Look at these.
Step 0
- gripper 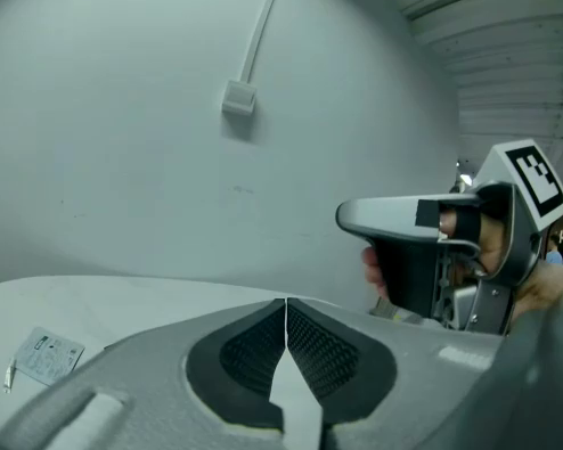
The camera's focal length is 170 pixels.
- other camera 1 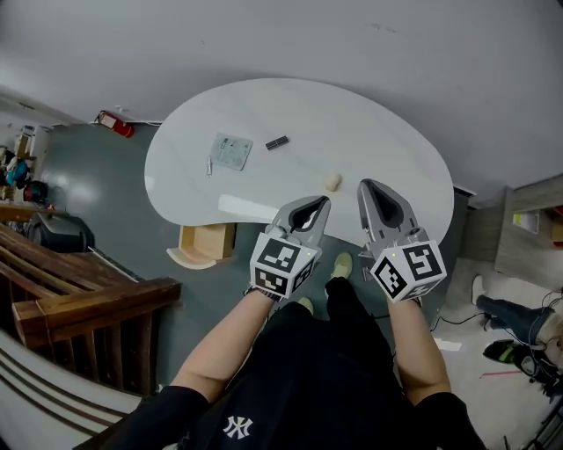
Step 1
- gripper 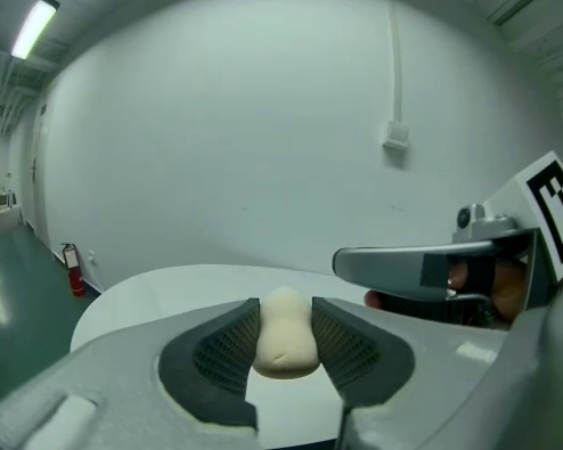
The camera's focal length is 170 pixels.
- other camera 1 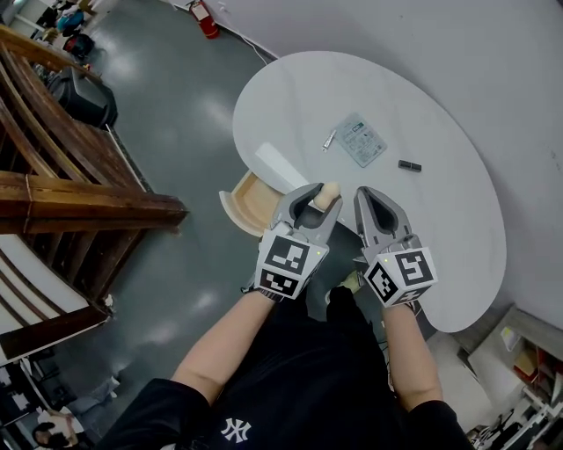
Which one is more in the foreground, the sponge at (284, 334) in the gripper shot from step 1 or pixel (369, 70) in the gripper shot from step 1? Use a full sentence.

From the camera's viewpoint, the closer of the sponge at (284, 334) in the gripper shot from step 1 and pixel (369, 70) in the gripper shot from step 1 is the sponge at (284, 334) in the gripper shot from step 1.

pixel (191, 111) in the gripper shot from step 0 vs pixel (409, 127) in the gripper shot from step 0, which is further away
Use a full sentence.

Ranking pixel (191, 111) in the gripper shot from step 0 and pixel (409, 127) in the gripper shot from step 0 by depth, the farther comes out as pixel (409, 127) in the gripper shot from step 0.

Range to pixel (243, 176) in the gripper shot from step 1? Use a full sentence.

Pixel (243, 176) in the gripper shot from step 1 has a depth from the camera of 0.639 m.

